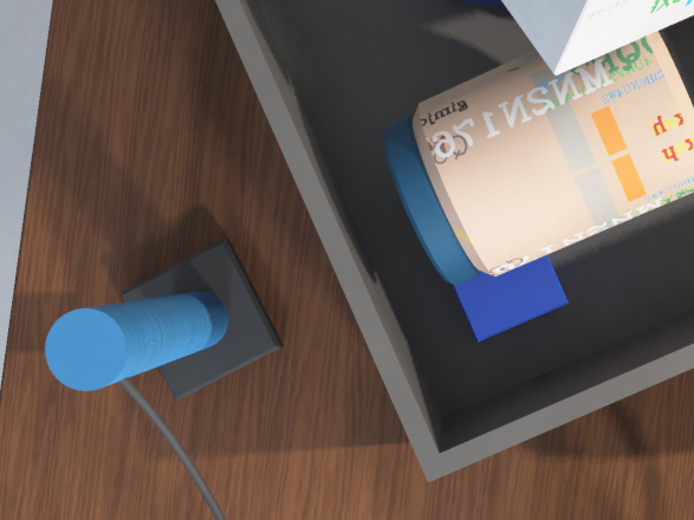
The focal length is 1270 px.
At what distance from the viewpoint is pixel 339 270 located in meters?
0.538

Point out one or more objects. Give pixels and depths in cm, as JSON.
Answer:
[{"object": "jar", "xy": [545, 156], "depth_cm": 52.0}]

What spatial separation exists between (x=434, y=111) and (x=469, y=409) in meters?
0.167

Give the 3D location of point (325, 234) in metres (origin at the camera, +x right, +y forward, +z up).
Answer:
(-0.009, 0.538, 0.011)

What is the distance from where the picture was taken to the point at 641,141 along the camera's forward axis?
1.685 ft

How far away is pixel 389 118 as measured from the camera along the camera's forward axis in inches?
25.70

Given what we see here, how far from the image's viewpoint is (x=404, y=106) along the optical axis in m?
0.652

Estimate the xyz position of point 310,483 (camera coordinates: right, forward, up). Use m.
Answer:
(-0.019, 0.660, -0.116)

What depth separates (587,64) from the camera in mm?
521

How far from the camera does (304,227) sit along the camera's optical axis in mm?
660

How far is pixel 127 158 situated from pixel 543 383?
0.802 ft

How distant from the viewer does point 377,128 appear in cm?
65.3

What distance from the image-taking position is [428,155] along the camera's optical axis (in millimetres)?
535
